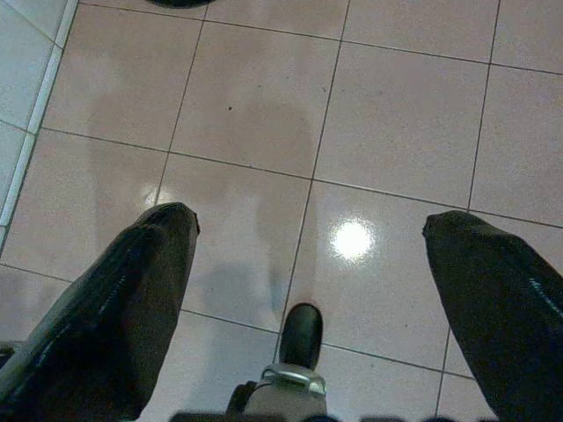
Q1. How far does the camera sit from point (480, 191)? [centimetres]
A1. 66.8

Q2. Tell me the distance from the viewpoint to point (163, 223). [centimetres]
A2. 8.0

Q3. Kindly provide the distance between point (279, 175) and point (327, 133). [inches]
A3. 5.0

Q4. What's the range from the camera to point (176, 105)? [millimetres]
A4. 746

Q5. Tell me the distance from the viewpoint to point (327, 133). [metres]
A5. 0.706

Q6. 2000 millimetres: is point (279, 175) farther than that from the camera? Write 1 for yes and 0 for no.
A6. 0

